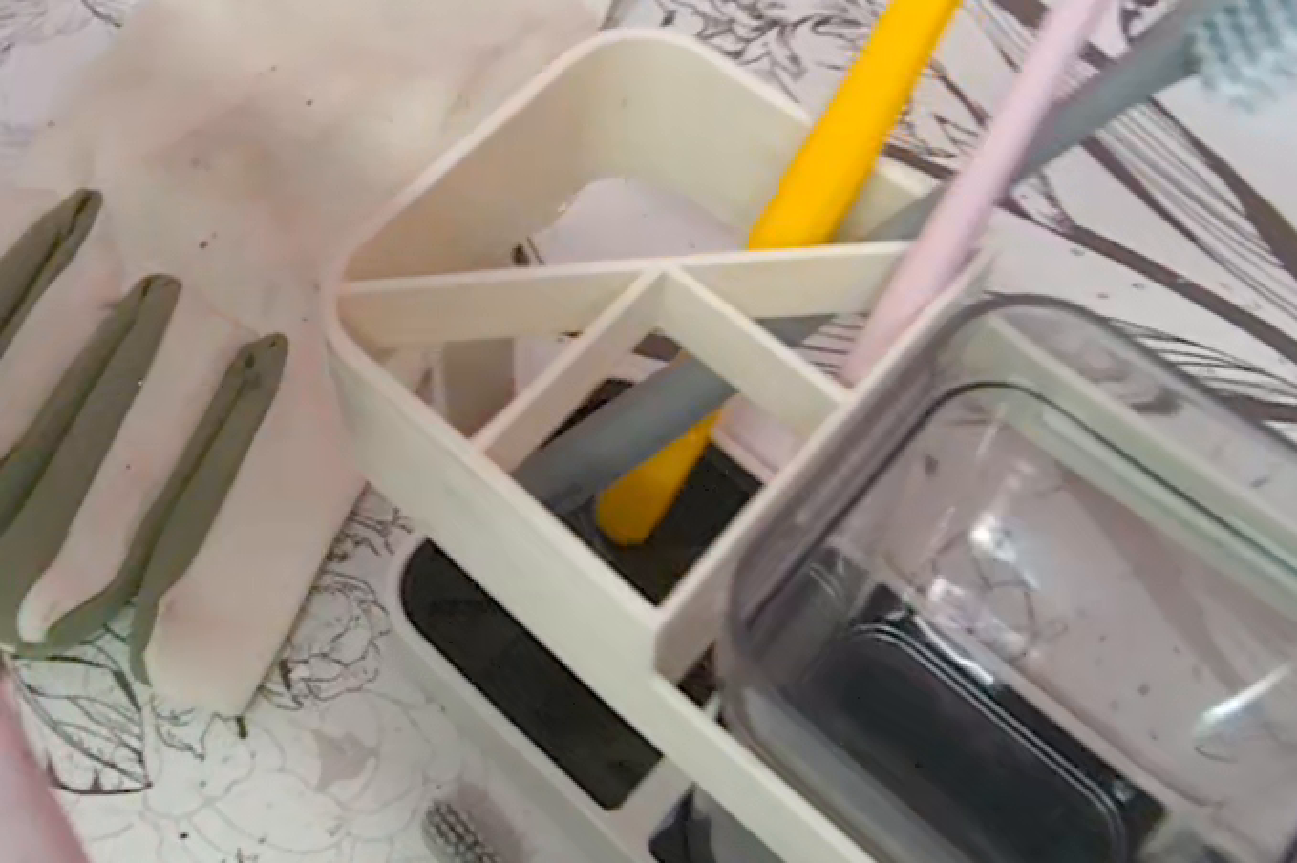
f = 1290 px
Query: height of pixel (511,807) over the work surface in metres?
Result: It's 0.000 m up.
